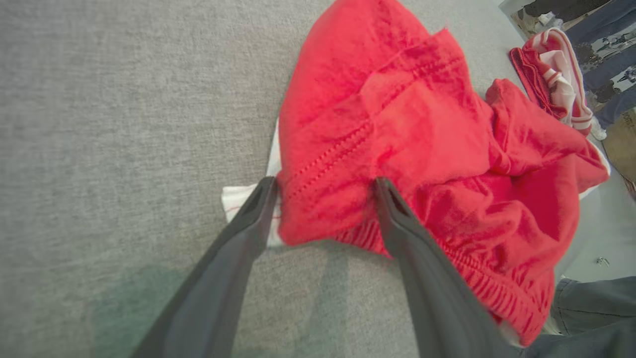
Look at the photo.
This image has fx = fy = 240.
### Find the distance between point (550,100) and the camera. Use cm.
That's 31.6 cm.

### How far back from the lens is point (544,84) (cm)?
Maybe 31.5 cm.

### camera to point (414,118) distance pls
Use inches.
Roughly 4.8 in.

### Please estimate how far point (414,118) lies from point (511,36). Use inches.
My estimate is 16.9 in.

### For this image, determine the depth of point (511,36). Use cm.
38.9 cm, roughly.

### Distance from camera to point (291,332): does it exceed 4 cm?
Yes.

